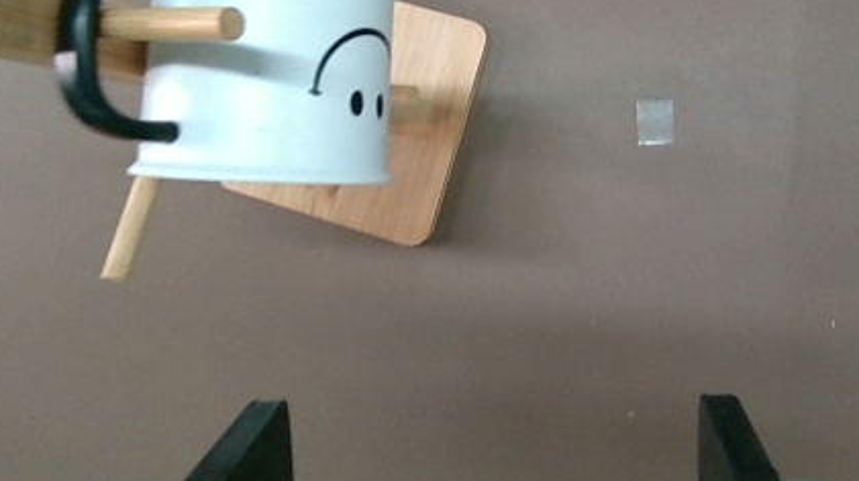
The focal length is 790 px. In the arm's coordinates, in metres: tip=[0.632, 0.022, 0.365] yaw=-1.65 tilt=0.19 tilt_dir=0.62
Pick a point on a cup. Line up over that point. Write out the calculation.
Cup: at (266, 60)
Where the gripper would land: (602, 246)
Error right in the image ≈ -0.095 m
Error up in the image ≈ 0.092 m
Image right, in the arm's axes = (cos(yaw), sin(yaw)) = (cos(-1.65), sin(-1.65)) = (-0.079, -0.997)
Image up, in the arm's axes = (-sin(yaw), cos(yaw)) = (0.997, -0.079)
Move = error right * image right + error up * image up = -0.095 * (-0.079, -0.997) + 0.092 * (0.997, -0.079) = (0.099, 0.087) m
Goal = tip + move = (0.632, 0.022) + (0.099, 0.087) = (0.731, 0.109) m
Length of the move = sqrt(0.099^2 + 0.087^2) = 0.132 m
Lined up to begin with (within 0.02 m)? 0.132 >= 0.02, so no
